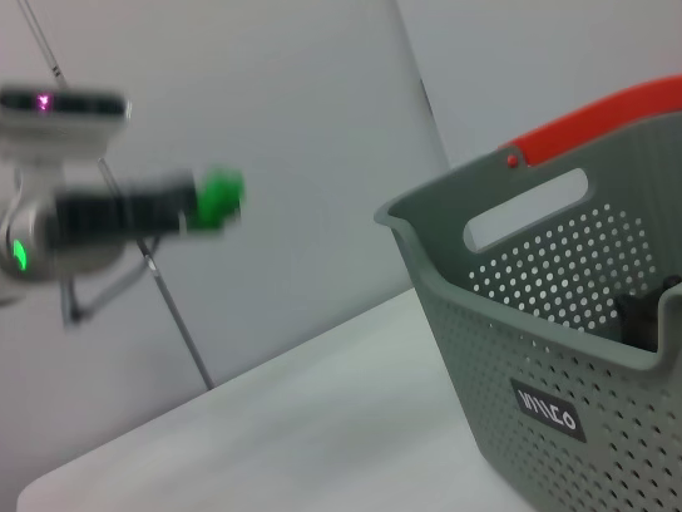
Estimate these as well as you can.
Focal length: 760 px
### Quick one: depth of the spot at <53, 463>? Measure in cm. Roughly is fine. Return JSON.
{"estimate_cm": 87}

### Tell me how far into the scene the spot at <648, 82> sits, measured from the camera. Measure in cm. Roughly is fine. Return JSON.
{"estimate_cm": 55}

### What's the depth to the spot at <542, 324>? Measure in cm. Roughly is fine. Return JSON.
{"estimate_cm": 34}

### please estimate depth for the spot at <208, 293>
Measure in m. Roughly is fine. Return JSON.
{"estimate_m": 0.88}

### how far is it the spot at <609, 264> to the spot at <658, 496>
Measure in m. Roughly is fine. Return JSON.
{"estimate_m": 0.29}

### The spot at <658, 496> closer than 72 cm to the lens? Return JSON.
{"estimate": true}

